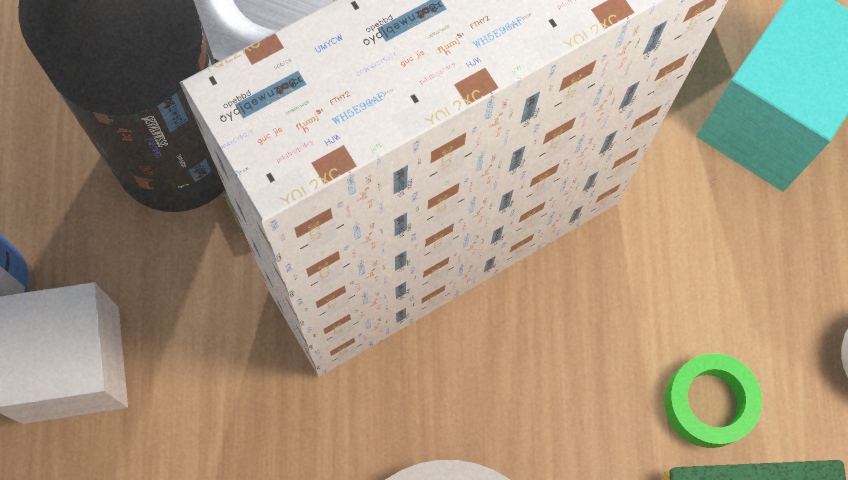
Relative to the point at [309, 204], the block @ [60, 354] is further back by 21.6 cm.
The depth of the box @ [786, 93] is 65.7 cm.
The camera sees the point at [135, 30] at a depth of 52.9 cm.
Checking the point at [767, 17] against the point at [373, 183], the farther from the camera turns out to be the point at [767, 17].
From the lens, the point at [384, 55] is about 42.9 cm away.
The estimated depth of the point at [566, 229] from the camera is 71.1 cm.
